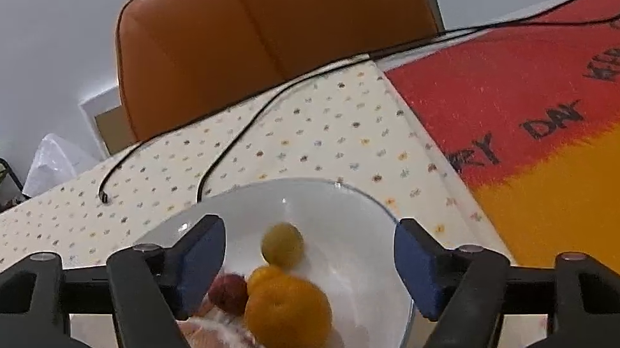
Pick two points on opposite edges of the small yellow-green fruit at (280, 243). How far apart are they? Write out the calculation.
Physical span ≈ 2.7 cm
Endpoints: (267, 231), (300, 263)
Span in the image = √((300 - 267)² + (263 - 231)²) = 46 px
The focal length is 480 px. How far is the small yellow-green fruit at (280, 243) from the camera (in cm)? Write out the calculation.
Distance = focal length · physical span / span in the image = 480 · 2.7 / 46 = 28.2 cm
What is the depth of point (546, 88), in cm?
34.8
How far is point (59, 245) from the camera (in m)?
0.404
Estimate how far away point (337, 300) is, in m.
0.238
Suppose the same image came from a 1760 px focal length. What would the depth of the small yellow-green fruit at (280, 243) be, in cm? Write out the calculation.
Distance = focal length · physical span / span in the image = 1760 · 2.7 / 46 = 103.3 cm
